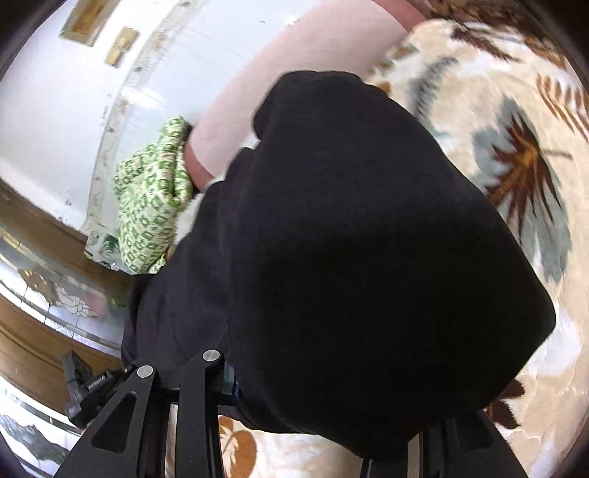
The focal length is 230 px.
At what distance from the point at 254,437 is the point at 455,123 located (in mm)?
389

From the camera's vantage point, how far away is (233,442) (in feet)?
0.624

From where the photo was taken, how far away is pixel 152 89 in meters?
0.551

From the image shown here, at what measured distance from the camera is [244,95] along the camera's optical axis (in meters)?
0.439

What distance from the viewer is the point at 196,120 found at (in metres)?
0.681

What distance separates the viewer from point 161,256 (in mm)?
725

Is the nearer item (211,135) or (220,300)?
(220,300)

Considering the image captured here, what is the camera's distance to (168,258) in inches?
28.57

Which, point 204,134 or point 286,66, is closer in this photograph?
point 286,66

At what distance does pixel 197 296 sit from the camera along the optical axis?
170 millimetres

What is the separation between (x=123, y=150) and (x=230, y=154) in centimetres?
64.4

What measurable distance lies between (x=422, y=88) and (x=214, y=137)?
491mm

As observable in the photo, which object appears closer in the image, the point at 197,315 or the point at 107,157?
the point at 197,315

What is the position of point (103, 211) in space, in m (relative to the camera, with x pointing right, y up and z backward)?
(-1.044, 0.235, -0.925)

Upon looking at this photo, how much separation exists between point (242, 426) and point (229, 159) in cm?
55.4

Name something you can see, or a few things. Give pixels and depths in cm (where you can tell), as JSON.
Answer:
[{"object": "green-and-white patterned pillow", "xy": [151, 198], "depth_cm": 51.9}, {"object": "black garment", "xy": [349, 221]}]

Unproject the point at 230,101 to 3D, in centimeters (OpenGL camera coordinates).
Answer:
(-15.3, 38.1, -46.1)

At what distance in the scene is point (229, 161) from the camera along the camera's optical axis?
1.739 feet
